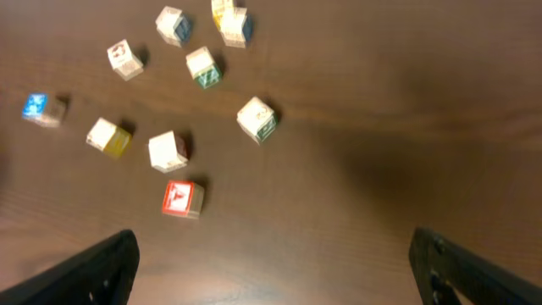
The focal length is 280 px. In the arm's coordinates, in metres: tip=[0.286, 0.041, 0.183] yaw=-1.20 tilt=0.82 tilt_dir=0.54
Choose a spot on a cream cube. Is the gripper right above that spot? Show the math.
Cream cube: at (166, 144)
Where the gripper would land: (303, 256)
Gap right in the image ≈ -0.145 m
Gap up in the image ≈ 0.115 m
Image right, in the arm's axes = (cos(yaw), sin(yaw)) = (cos(-1.20), sin(-1.20)) = (0.362, -0.932)
Image up, in the arm's axes = (-sin(yaw), cos(yaw)) = (0.932, 0.362)
Move = gap right * image right + gap up * image up = -0.145 * (0.362, -0.932) + 0.115 * (0.932, 0.362) = (0.055, 0.177) m
Target = tip + move = (0.286, 0.041) + (0.055, 0.177) = (0.341, 0.218) m
Length of the move = sqrt(0.055^2 + 0.177^2) = 0.185 m
Lined up (within 0.02 m)? 0.185 >= 0.02, so no
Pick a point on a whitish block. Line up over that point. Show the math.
Whitish block: at (44, 110)
Where the gripper would land: (303, 256)
Gap right in the image ≈ -0.330 m
Gap up in the image ≈ 0.175 m
Image right, in the arm's axes = (cos(yaw), sin(yaw)) = (cos(-1.20), sin(-1.20)) = (0.362, -0.932)
Image up, in the arm's axes = (-sin(yaw), cos(yaw)) = (0.932, 0.362)
Move = gap right * image right + gap up * image up = -0.330 * (0.362, -0.932) + 0.175 * (0.932, 0.362) = (0.044, 0.371) m
Target = tip + move = (0.286, 0.041) + (0.044, 0.371) = (0.330, 0.412) m
Length of the move = sqrt(0.044^2 + 0.371^2) = 0.374 m
Lined up before the move (within 0.02 m)? 0.374 >= 0.02, so no
